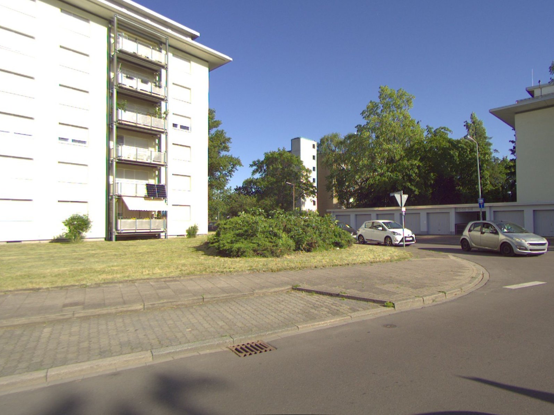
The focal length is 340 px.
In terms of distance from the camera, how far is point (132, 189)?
30028 mm

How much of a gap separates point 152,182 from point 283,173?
35818 millimetres

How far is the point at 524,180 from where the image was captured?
32442mm

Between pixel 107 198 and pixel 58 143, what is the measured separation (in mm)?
5050

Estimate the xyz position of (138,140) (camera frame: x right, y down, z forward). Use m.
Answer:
(-12.13, -5.65, 30.84)

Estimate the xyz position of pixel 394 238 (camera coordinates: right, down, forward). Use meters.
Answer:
(6.67, 1.67, 19.00)

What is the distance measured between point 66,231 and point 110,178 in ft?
22.0

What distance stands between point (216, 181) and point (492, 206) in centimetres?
5193

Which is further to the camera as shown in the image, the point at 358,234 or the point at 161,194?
the point at 161,194

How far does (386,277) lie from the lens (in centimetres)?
795

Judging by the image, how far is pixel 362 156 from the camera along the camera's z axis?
41.8 meters

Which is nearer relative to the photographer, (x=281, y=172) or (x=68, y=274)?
(x=68, y=274)

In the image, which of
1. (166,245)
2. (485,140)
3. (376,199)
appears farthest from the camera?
(485,140)

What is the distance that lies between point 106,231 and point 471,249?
25803mm

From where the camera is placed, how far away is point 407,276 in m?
8.20

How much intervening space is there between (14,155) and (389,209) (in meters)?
33.0

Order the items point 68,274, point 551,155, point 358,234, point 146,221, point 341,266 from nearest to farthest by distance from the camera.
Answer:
point 68,274, point 341,266, point 358,234, point 146,221, point 551,155

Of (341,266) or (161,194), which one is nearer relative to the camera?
(341,266)

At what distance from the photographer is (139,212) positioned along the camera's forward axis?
30.7m

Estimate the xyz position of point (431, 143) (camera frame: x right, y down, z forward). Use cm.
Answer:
(1752, -703, 3769)

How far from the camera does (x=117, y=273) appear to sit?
8098 mm

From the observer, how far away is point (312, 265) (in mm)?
9553

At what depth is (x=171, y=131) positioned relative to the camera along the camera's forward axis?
32.4 m
